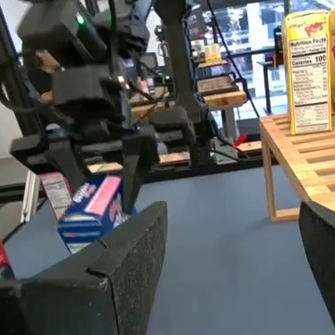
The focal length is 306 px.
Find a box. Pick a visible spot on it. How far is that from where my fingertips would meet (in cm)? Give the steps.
Where the fingertips would meet: at (241, 218), depth ~ 10.9 cm
Box: at (93, 212), depth ~ 24.9 cm
Ahead = object depth - fingertip depth = 24.9 - 10.9 = 14.0 cm
Right of the fingertips ~ -10.7 cm
Down from the fingertips ~ 2.0 cm
Total distance = sqrt(ahead**2 + right**2 + down**2) = sqrt(14.0**2 + (-10.7)**2 + 2.0**2) = 17.7 cm
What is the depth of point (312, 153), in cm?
28.4
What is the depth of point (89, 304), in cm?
5.2
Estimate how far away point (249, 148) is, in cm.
76.3
